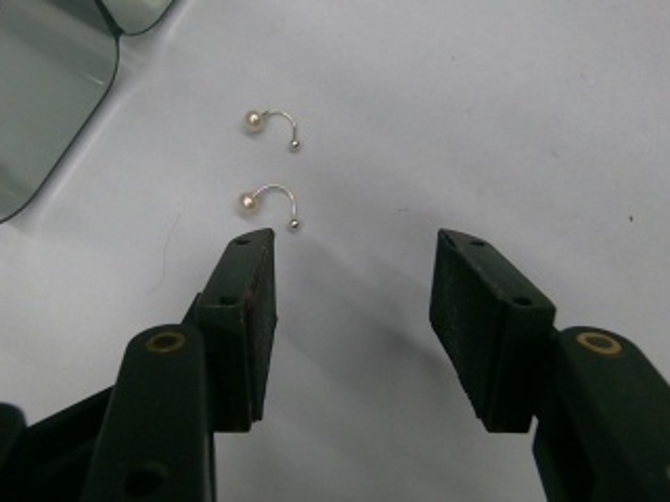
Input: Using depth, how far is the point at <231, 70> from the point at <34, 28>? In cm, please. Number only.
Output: 4.8
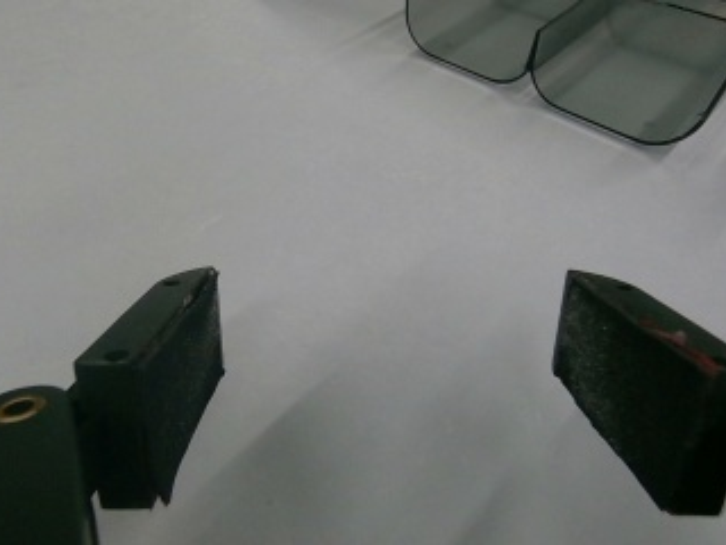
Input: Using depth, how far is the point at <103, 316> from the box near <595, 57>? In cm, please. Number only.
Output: 20.8
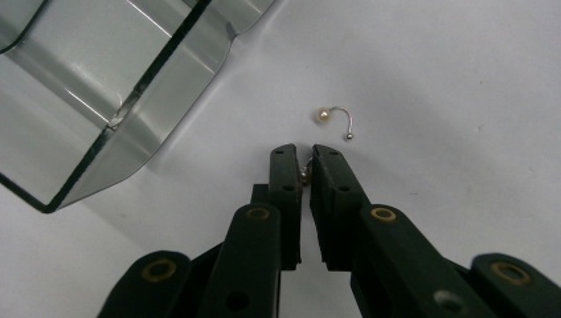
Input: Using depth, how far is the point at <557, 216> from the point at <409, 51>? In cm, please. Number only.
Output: 8.8
